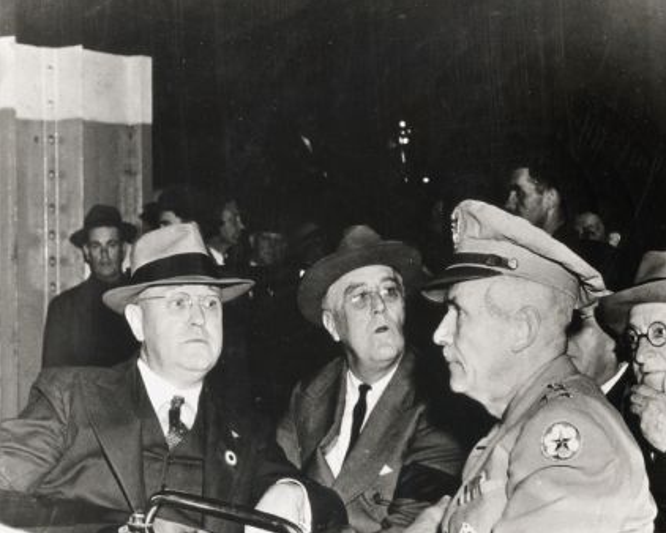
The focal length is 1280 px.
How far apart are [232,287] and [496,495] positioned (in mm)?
941

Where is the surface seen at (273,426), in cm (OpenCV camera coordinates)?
(-17, 46, 364)

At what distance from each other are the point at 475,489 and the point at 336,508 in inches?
15.8

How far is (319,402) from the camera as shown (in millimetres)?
3621

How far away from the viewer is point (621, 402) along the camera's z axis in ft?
11.4

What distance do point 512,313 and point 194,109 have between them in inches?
41.5

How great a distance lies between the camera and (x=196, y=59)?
143 inches

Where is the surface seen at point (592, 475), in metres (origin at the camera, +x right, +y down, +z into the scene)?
(0.67, 0.54, 3.30)

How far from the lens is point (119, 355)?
3.64m

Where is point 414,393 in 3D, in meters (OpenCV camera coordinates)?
(0.23, 0.36, 3.57)

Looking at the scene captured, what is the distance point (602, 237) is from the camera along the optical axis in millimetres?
3541

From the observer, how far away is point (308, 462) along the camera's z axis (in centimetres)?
362

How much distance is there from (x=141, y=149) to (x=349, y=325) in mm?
770

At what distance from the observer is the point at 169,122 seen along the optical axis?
3.61 m

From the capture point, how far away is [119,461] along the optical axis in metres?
3.59

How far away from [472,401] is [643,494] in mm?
516

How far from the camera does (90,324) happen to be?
143 inches

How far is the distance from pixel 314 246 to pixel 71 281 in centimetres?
70
